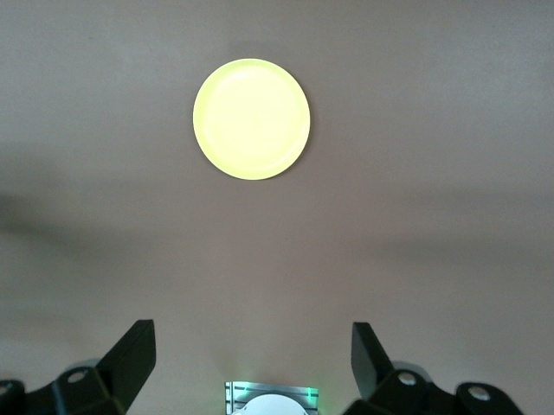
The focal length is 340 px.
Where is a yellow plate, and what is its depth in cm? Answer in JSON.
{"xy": [251, 117], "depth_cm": 53.7}
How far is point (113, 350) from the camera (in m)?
0.12
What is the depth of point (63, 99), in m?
0.56
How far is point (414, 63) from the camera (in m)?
0.50
